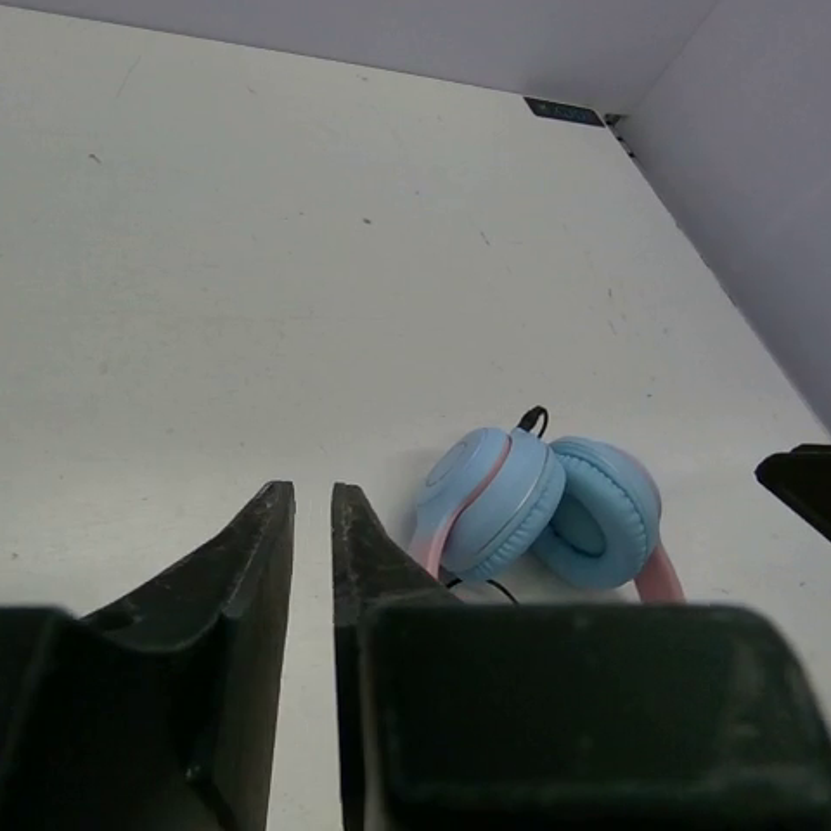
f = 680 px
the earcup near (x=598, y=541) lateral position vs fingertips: 15.1 cm right
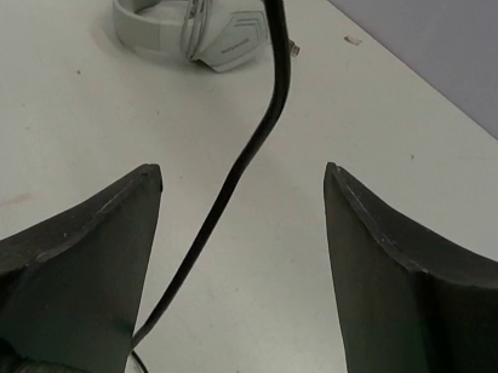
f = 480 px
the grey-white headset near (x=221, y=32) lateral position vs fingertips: 4.3 cm left
